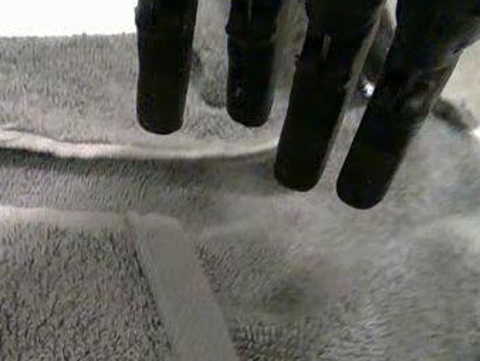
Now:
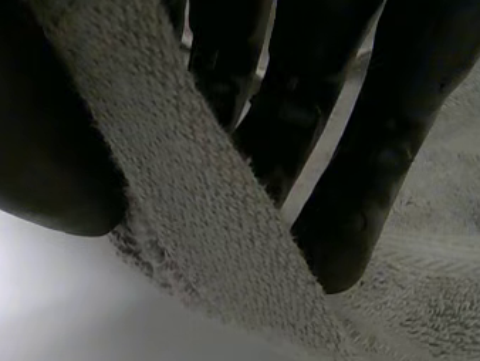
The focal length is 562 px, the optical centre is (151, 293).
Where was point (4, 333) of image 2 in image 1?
out of view
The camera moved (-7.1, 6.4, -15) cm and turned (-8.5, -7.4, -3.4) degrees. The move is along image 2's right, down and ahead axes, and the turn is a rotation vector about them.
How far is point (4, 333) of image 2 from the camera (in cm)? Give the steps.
Match in image 1: out of view, so can't triangulate
Depth by eye ~ 20.9 cm
